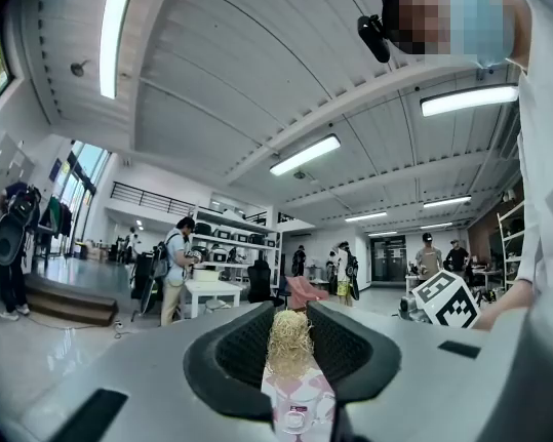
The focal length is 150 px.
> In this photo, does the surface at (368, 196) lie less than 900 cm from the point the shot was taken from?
yes
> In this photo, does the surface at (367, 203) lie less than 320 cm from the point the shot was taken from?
no
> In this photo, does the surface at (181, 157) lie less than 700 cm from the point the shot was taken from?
yes
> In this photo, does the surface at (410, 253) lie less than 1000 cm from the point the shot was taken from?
yes
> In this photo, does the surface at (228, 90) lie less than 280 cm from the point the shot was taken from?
yes
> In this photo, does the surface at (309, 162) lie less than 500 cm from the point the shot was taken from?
yes
